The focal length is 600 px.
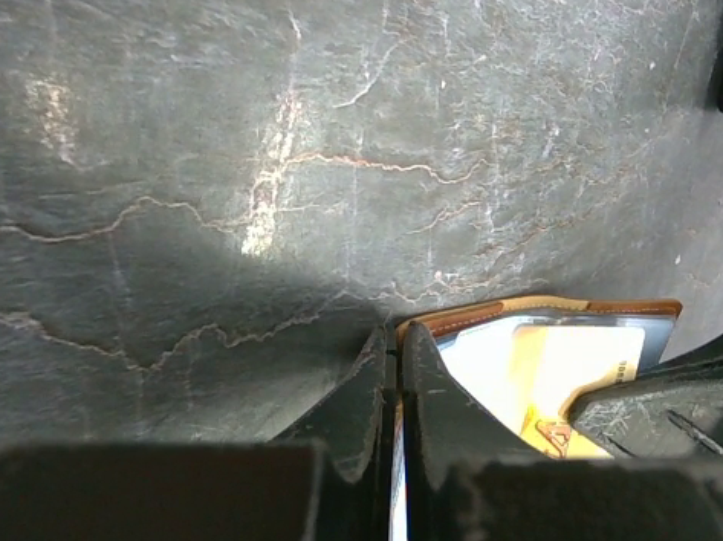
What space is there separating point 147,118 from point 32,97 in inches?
0.63

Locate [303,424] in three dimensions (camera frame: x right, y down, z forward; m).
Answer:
(-0.008, 0.023, 0.089)

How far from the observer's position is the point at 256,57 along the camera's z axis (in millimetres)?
103

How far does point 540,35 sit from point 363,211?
0.07 meters

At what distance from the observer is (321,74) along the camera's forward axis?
0.11 metres

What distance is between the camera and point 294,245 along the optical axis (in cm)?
12.3

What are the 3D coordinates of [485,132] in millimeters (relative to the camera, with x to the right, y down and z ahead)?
(32, -36, 154)

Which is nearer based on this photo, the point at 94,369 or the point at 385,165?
the point at 94,369

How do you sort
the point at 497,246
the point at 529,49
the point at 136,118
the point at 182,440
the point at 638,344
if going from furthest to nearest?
the point at 638,344 > the point at 497,246 > the point at 529,49 > the point at 182,440 > the point at 136,118

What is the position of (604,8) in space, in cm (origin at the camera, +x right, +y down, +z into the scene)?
(7.3, -7.9, 17.3)

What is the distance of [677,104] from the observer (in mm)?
237

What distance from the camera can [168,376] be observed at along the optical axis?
113mm

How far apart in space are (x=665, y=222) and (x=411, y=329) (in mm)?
189

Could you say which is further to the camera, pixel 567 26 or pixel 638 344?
pixel 638 344

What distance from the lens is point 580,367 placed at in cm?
20.3

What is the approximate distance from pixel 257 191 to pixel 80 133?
3.2 centimetres

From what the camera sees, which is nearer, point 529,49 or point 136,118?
point 136,118

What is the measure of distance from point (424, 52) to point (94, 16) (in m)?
0.07

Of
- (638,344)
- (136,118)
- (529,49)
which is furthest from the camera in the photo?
(638,344)

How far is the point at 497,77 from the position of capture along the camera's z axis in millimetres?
149

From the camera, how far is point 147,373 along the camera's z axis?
0.361 feet

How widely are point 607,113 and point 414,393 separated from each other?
0.14m

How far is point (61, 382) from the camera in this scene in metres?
0.10
